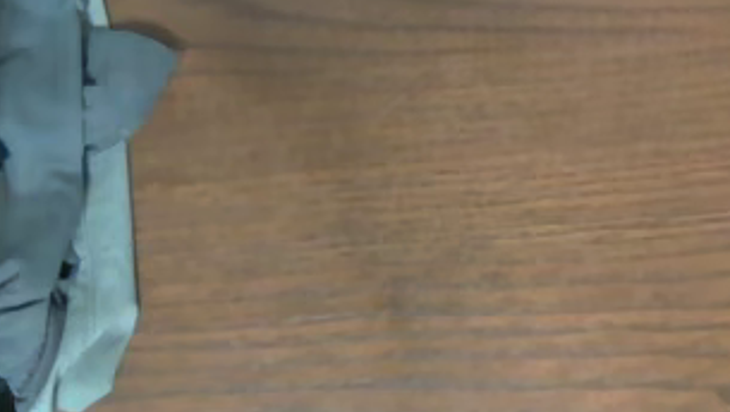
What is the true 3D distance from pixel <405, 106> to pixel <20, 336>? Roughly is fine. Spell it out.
Twenty centimetres.

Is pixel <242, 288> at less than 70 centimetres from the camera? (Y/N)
Y.

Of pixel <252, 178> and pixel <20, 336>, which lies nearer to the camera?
Pixel <20, 336>.

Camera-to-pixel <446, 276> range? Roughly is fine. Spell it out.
Thirty-seven centimetres.

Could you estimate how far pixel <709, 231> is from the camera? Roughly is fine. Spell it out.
Thirty-eight centimetres.

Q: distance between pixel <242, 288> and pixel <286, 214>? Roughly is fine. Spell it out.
Four centimetres.

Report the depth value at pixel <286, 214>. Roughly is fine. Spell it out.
Thirty-eight centimetres.

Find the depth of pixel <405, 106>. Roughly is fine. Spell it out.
Thirty-nine centimetres.

